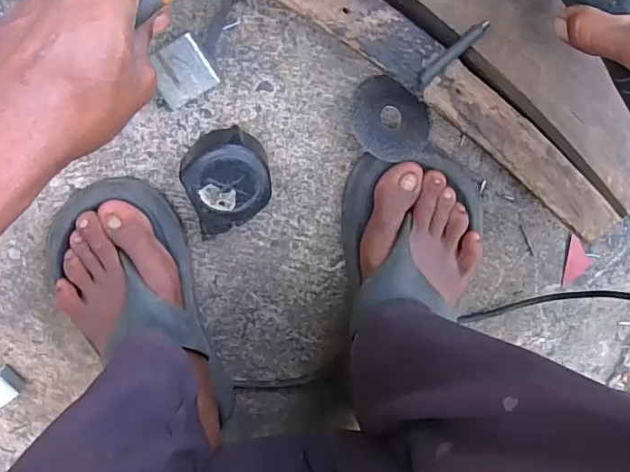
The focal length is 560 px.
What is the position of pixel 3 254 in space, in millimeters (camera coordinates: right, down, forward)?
(-242, 4, 389)

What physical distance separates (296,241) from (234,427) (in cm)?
19.2

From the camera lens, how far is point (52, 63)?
0.181m

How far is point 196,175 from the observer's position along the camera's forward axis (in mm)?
351

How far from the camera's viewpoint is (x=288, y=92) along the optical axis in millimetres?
374

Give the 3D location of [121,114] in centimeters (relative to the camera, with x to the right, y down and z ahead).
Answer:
(-7.6, -5.2, 21.3)

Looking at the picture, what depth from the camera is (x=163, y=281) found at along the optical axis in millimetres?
375

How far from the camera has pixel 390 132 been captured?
1.218ft

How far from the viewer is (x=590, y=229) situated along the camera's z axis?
385 millimetres

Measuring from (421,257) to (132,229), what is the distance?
0.663ft

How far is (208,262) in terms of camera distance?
42.1cm

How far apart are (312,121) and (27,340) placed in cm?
29.3

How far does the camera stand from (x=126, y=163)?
1.238 ft

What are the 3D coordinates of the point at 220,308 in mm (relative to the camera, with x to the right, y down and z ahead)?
(-75, 58, 440)

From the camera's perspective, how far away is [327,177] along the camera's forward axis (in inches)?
15.91
